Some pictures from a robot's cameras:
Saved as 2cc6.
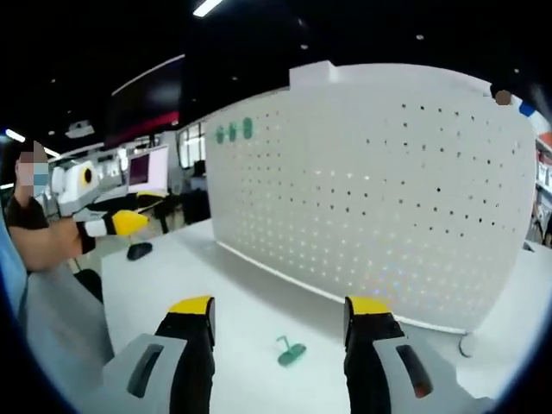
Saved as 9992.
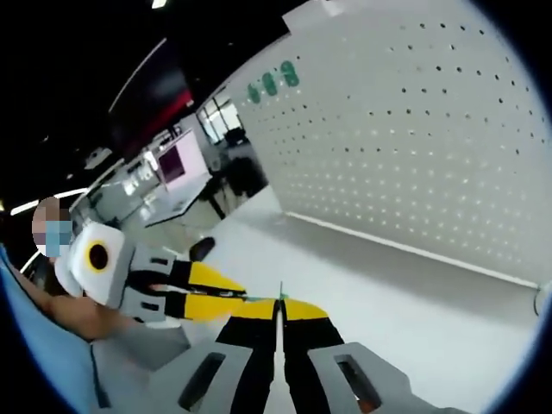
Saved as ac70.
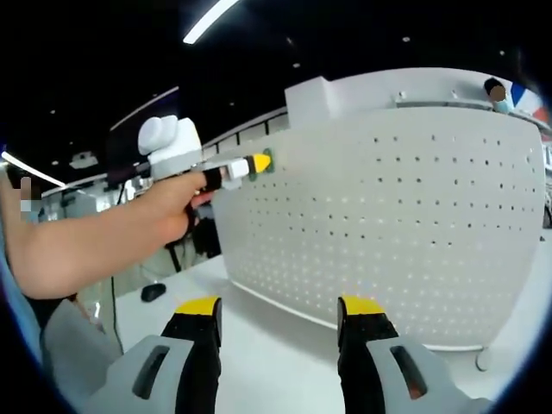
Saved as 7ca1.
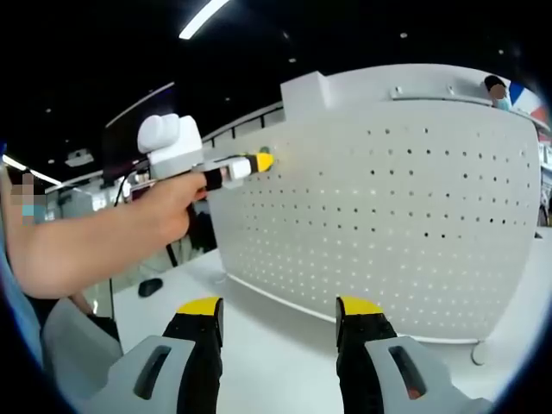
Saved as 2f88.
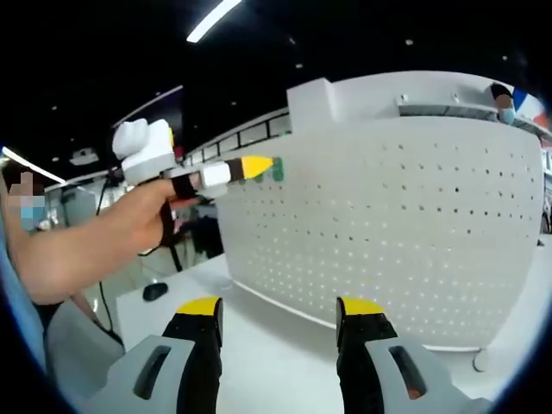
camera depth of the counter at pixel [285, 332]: 319 mm.
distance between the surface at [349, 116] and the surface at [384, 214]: 2696 mm.
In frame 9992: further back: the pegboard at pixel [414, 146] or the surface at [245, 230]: The surface at [245, 230].
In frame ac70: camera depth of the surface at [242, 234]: 419 mm.
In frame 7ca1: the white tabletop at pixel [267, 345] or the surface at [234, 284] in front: The white tabletop at pixel [267, 345].
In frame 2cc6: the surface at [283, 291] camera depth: 342 mm.
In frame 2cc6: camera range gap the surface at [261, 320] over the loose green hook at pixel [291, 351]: 67 mm.
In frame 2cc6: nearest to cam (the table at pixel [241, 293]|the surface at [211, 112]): The table at pixel [241, 293].
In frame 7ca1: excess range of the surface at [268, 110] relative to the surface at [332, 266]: 3331 mm.
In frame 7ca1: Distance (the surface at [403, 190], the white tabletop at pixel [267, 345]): 332 mm.
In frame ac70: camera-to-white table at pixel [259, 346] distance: 280 mm.
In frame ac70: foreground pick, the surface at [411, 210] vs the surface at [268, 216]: The surface at [411, 210].
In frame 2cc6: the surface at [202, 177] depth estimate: 2668 mm.
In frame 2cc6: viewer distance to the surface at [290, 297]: 326 mm.
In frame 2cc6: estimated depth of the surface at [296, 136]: 279 mm.
